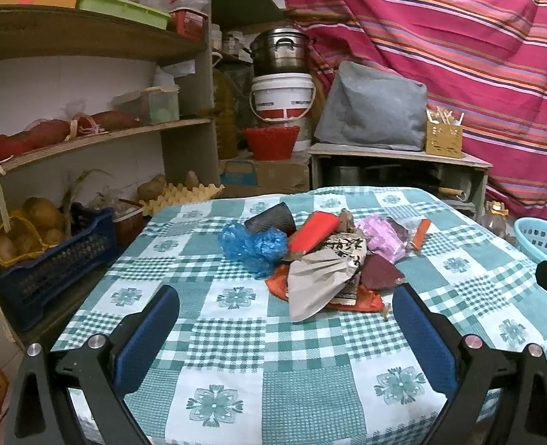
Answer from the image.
Say the depth of the point at (467, 257). A rough figure will do.
323 millimeters

By how much does the camera's distance to the point at (177, 151) exceed its distance to the point at (133, 156)? A rough figure will do.
136 millimeters

Is the distance from the camera to the point at (198, 414) smaller than the distance from the camera to the point at (198, 92)? Return a boolean.
true

Which is nearer to us in this shot, the point at (247, 44) or the point at (141, 335)?
the point at (141, 335)

How far do you reckon the point at (177, 151) is from the point at (247, 44)? A rough figure will do.
748 millimeters

How distant is the point at (133, 156) from the point at (467, 257)? A rough figure will do.
1018 millimeters

